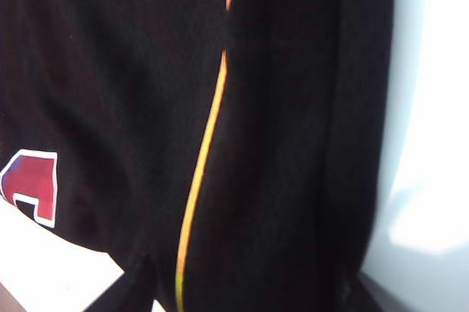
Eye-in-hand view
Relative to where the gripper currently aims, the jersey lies 0.8 inches left and 1.4 inches up.
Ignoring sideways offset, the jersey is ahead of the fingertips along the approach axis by 1.9 inches.
